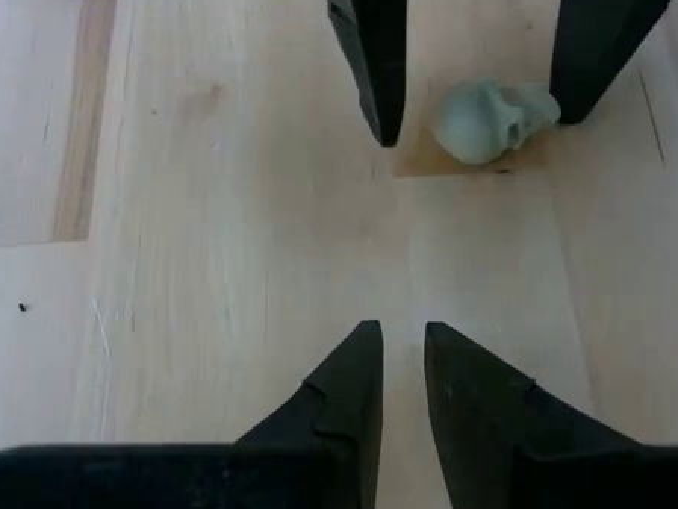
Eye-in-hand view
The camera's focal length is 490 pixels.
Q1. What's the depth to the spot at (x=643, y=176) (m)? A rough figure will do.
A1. 0.14 meters.

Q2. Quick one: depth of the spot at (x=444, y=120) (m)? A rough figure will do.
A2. 0.13 meters.

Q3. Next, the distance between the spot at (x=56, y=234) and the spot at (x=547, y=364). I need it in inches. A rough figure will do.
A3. 5 inches.

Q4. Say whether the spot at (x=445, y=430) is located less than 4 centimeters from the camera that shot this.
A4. No.

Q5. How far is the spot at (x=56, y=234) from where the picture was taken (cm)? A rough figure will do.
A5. 14 centimeters.

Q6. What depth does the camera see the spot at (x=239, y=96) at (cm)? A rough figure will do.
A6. 15 centimeters.

